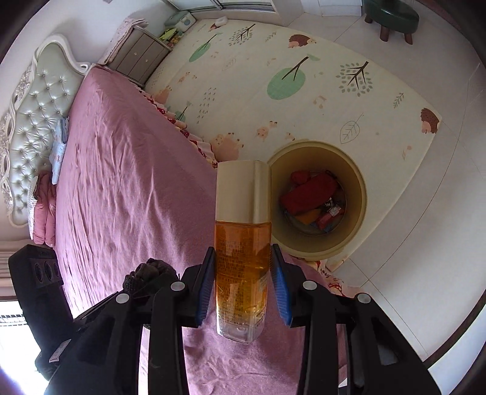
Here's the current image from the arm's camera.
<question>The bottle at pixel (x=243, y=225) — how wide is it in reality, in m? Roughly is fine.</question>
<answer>Best guess: 0.03 m.</answer>
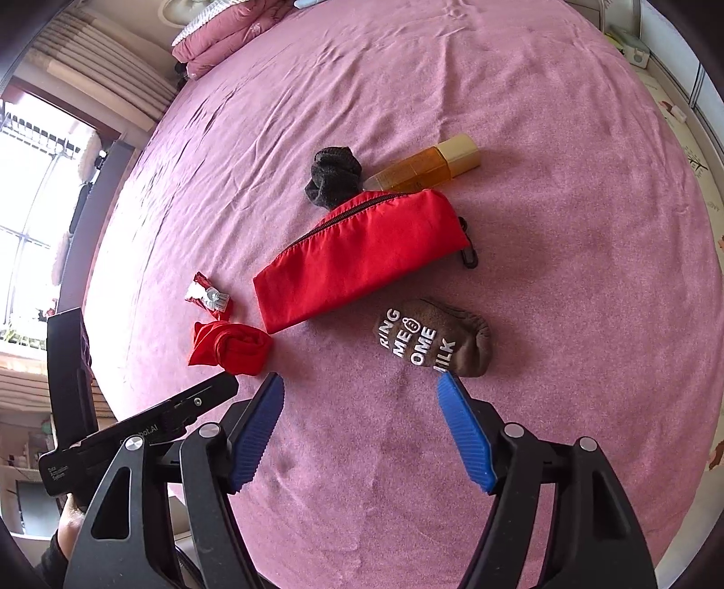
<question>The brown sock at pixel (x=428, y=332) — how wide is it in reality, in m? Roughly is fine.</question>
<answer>Best guess: 0.05 m.</answer>
